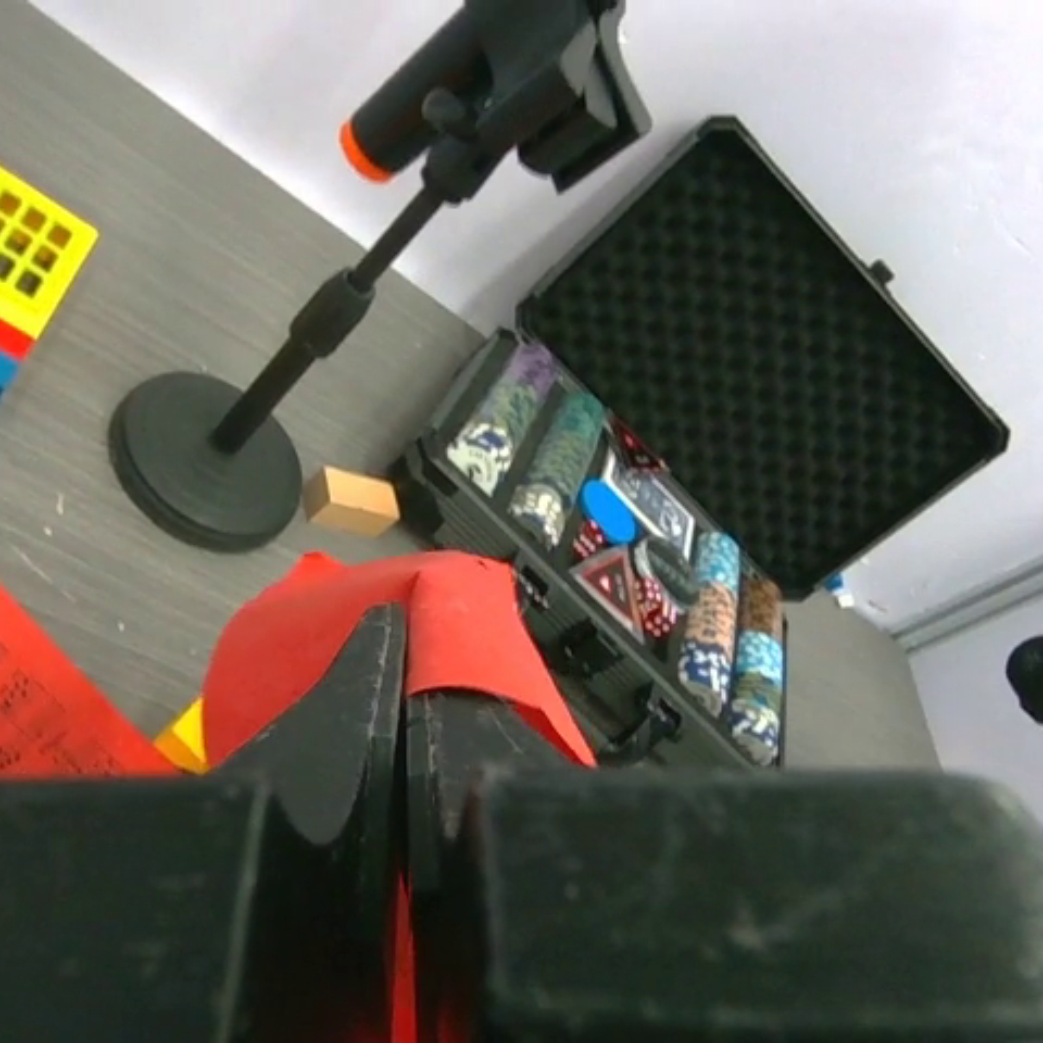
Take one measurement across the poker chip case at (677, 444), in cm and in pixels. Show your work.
True size ≈ 33.2 cm
Opposite edges: (531, 298), (818, 585)
Size in pixels = sqrt((818 - 531)^2 + (585 - 298)^2) = 406 px
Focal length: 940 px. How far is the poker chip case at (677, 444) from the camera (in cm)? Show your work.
Depth = focal length * true size / size in pixels = 940 * 33.2 / 406 = 76.9 cm
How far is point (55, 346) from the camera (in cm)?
49.0
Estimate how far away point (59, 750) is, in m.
0.381
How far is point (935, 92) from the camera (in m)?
0.655
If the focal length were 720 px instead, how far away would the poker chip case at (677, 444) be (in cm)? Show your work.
Depth = focal length * true size / size in pixels = 720 * 33.2 / 406 = 58.9 cm
